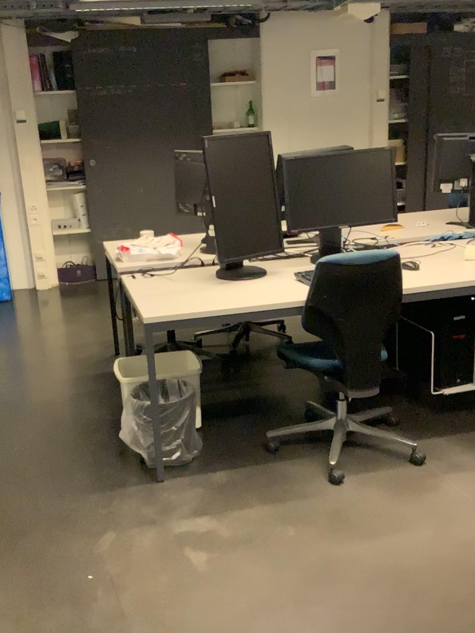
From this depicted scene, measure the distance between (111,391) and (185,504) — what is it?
4.35ft

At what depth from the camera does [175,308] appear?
297 cm

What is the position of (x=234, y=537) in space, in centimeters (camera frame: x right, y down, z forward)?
(-1, 80, 263)

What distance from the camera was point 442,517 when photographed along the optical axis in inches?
106

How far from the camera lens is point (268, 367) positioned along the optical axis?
428 cm

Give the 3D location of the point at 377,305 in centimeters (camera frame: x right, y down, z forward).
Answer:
(56, -4, 294)

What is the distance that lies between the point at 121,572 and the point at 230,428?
1.18 meters

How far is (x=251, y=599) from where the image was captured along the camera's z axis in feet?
7.48

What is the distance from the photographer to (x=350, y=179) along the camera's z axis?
356 cm

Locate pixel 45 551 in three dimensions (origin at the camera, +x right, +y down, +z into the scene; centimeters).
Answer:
(-69, 84, 257)

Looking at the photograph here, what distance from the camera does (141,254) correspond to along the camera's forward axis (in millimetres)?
3860

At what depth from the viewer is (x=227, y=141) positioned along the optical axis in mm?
3287

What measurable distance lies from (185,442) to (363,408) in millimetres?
984

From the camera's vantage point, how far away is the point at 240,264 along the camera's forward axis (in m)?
3.51

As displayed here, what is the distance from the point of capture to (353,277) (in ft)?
9.43

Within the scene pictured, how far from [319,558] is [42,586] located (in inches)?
37.0
